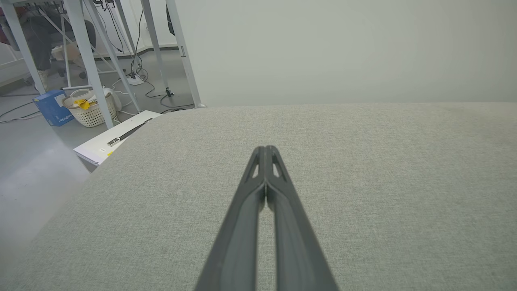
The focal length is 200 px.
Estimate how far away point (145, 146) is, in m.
0.346
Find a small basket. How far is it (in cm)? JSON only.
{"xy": [90, 118], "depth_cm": 104.1}
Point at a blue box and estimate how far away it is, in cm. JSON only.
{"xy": [56, 113], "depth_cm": 109.3}
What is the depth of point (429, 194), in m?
0.215
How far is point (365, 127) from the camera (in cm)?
33.0
